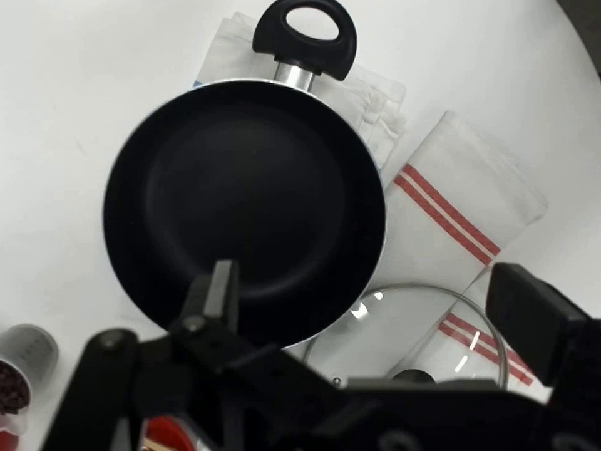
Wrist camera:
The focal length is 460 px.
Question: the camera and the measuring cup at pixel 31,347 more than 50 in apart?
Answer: no

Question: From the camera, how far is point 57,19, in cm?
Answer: approx. 44.9 cm

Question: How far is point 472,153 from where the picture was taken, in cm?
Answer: approx. 50.1 cm

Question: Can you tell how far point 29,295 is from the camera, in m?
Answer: approx. 0.501 m

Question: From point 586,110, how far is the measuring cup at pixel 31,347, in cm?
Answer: approx. 64.4 cm

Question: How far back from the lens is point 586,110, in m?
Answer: approx. 0.513 m

